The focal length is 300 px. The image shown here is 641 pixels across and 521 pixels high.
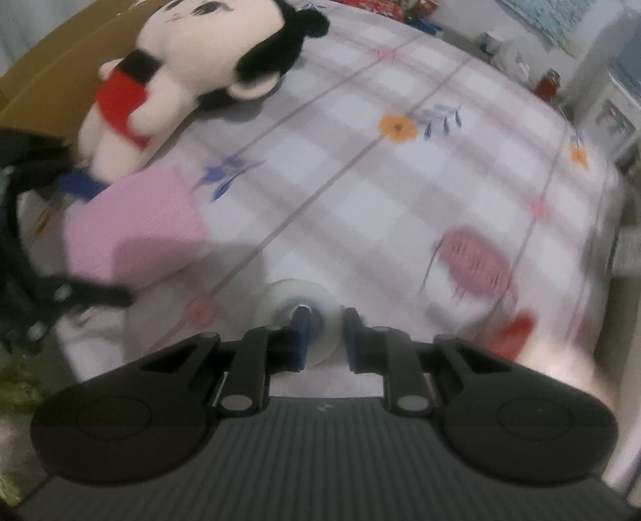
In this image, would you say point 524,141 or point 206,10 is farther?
point 524,141

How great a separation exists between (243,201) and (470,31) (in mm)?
1454

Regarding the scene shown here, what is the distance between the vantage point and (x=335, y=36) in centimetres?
30.2

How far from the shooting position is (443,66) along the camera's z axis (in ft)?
0.89

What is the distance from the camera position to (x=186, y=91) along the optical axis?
207 mm

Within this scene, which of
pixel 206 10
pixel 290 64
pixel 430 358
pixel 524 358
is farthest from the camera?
pixel 290 64

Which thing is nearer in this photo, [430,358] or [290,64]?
[430,358]

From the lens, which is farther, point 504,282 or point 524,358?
point 504,282

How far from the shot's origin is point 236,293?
0.20 m

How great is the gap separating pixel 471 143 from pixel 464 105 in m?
0.05

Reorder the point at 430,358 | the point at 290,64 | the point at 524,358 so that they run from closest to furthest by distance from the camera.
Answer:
the point at 430,358
the point at 524,358
the point at 290,64

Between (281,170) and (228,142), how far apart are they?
0.06 meters

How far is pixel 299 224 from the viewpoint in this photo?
220 mm

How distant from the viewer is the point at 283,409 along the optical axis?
0.06m

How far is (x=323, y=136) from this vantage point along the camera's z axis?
0.24 m

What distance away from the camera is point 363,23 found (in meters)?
0.31

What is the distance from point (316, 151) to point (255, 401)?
0.702 feet

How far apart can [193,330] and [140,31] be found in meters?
0.31

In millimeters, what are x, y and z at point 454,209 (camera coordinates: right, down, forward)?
(105, -34, 216)

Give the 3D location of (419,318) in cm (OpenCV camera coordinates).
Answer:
(6.7, 4.3, 19.2)

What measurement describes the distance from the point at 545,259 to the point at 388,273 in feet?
0.46

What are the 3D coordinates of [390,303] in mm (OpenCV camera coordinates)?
(47, 34, 197)

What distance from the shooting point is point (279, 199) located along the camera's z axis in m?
0.23
